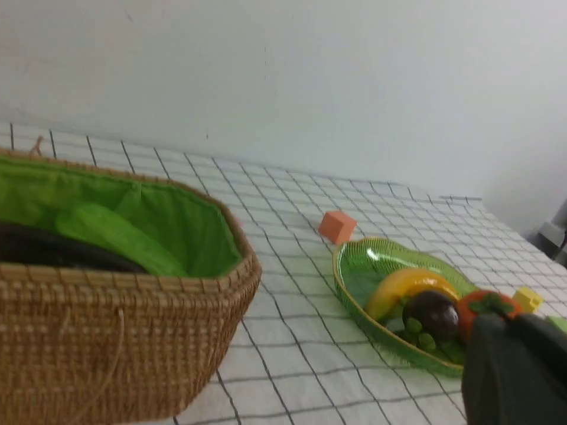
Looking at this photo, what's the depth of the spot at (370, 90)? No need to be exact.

about 0.90 m

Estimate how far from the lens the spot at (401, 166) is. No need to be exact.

about 1.04 m

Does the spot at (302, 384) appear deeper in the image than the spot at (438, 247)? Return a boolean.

false

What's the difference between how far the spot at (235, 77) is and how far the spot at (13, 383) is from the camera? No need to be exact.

about 0.48 m

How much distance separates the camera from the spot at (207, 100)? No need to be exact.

about 0.79 m

